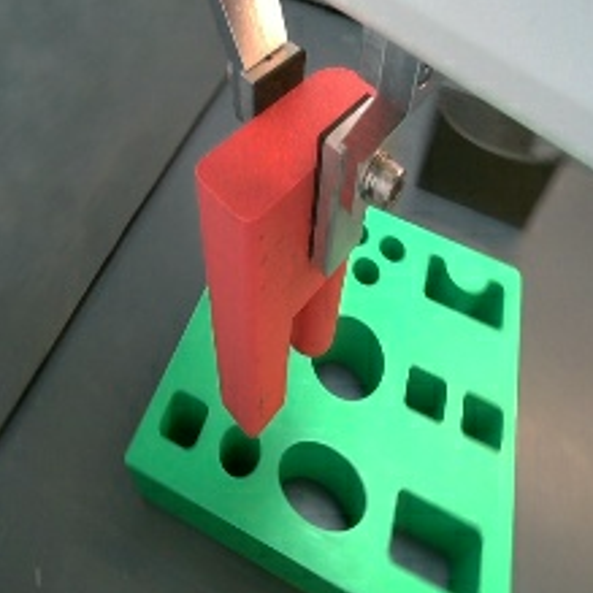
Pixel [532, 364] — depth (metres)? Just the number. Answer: 0.385
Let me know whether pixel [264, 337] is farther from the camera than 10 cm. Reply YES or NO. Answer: YES
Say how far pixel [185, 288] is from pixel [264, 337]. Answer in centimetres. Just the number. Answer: 25.2
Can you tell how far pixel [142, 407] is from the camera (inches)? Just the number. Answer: 12.9
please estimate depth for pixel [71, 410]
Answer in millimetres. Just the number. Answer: 319
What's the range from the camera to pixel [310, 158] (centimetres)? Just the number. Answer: 12.4
